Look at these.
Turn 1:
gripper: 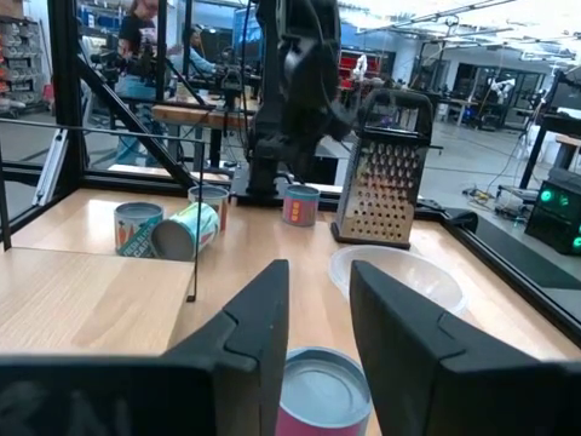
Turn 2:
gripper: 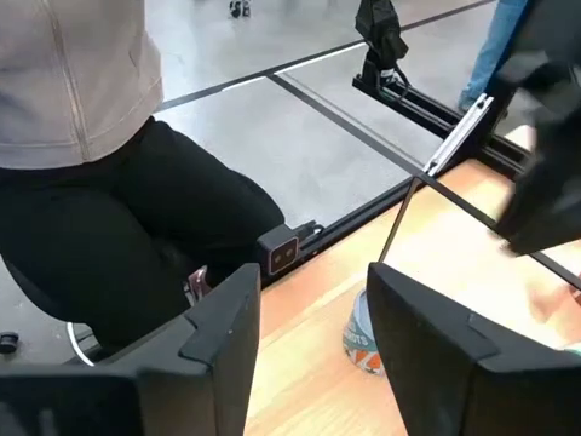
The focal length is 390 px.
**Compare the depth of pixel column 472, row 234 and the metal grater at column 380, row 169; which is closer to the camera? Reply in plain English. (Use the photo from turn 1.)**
In the depth comparison of pixel column 472, row 234 and the metal grater at column 380, row 169, the closer one is the metal grater at column 380, row 169.

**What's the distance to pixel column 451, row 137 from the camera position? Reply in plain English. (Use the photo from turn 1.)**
The distance from the camera to pixel column 451, row 137 is 4.75m.

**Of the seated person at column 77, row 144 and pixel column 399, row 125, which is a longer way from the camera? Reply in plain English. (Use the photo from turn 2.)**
Between the seated person at column 77, row 144 and pixel column 399, row 125, the object deeper in the scene is pixel column 399, row 125.

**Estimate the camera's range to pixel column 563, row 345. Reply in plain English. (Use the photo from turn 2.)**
The image puts pixel column 563, row 345 at a depth of 0.45m.

